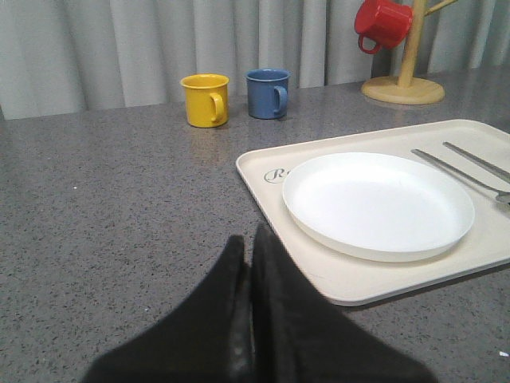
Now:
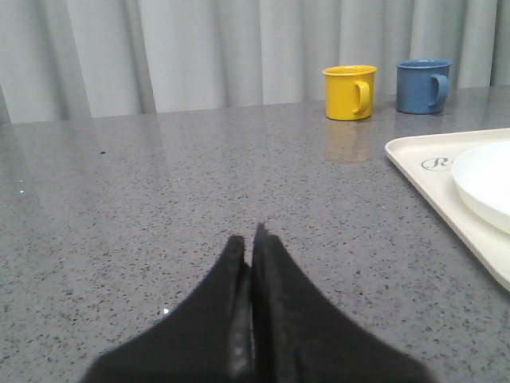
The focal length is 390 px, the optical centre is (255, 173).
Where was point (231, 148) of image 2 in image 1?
[95, 167]
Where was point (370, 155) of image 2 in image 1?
[225, 168]
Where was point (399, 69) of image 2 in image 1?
[248, 79]
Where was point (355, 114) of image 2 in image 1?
[212, 122]
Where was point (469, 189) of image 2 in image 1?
[296, 202]
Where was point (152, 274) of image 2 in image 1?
[26, 324]
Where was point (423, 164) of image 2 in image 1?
[265, 177]
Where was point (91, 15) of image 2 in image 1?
out of view
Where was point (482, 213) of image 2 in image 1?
[301, 226]
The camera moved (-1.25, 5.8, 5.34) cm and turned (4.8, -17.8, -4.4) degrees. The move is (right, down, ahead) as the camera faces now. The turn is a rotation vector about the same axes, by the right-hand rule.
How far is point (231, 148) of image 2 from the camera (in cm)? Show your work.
Same point in image 1: (95, 167)
Lens distortion: small
Without the rotation = (95, 167) rotated by (-4.8, 17.8, 4.4) degrees = (224, 192)
Shift in y = 192 − 148 = 44 px
Pixels from centre = 192 − 173 = 19 px
Depth = (focal length × move down − pixels from centre × move ahead) / shift = (390 × 5.8 − 19 × 5.34) / 44 = (2262 − 101.46) / 44 = 2160.54 / 44 = 49.1 cm
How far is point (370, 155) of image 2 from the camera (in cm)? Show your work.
Same point in image 1: (225, 168)
Lens distortion: small
Without the rotation = (225, 168) rotated by (-4.8, 17.8, 4.4) degrees = (347, 204)
Shift in y = 204 − 155 = 49 px
Pixels from centre = 204 − 173 = 31 px
Depth = (focal length × move down − pixels from centre × move ahead) / shift = (390 × 5.8 − 31 × 5.34) / 49 = (2262 − 165.54) / 49 = 2096.46 / 49 = 42.8 cm
